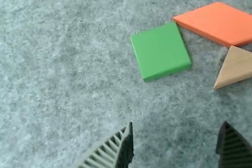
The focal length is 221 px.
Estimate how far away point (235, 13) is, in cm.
14.9
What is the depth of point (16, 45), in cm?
15.9
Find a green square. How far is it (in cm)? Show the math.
Pixel: (161, 50)
Opposite edges: (136, 59), (184, 44)
Span in pixels = √((184 − 136)² + (59 − 44)²) = 50 px
True span ≈ 3.2 cm
Distance from the camera = focal length × true span ÷ span in pixels = 221 × 3.2 ÷ 50 = 14.1 cm
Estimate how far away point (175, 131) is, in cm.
13.7
